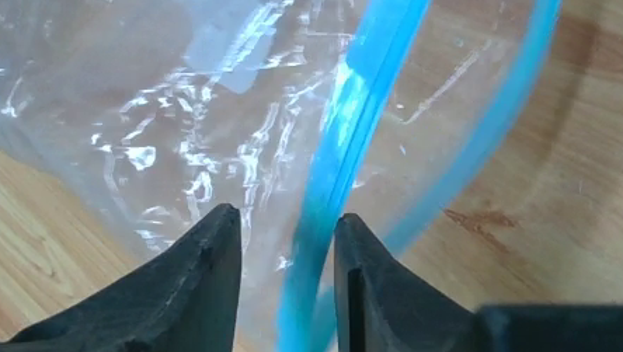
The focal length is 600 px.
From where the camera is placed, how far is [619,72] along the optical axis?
17.8 centimetres

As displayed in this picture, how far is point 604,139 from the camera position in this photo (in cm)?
18.0

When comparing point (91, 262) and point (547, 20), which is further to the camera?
point (91, 262)

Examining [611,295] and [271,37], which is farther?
[271,37]

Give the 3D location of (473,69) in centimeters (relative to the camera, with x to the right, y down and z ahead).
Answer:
(5.4, -3.5, 19.8)

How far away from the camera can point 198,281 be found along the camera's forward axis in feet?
0.328

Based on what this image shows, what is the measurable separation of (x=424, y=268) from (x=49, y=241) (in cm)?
17.7

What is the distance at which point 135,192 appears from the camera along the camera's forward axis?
0.259m

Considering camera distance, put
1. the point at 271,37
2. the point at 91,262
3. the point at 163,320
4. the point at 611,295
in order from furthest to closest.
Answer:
the point at 91,262 → the point at 271,37 → the point at 611,295 → the point at 163,320

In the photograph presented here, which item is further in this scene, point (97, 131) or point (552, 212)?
point (97, 131)

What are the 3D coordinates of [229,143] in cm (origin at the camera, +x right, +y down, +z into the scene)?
(-3.2, -1.3, 23.8)

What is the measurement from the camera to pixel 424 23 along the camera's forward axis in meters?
0.205

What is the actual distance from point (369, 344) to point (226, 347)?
6.9 centimetres

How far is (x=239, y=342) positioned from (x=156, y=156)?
0.084 m

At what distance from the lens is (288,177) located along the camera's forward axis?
22.6 centimetres

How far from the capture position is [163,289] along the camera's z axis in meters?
0.094

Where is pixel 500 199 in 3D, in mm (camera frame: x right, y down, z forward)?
(60, 7, 192)

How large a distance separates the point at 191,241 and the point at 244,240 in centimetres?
11.5

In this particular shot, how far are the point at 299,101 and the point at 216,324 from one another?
0.121 meters

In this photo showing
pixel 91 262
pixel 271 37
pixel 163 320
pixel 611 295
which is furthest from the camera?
pixel 91 262

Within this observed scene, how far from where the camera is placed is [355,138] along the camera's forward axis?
14.3cm

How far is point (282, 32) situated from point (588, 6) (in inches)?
4.24

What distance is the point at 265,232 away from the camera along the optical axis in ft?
0.752
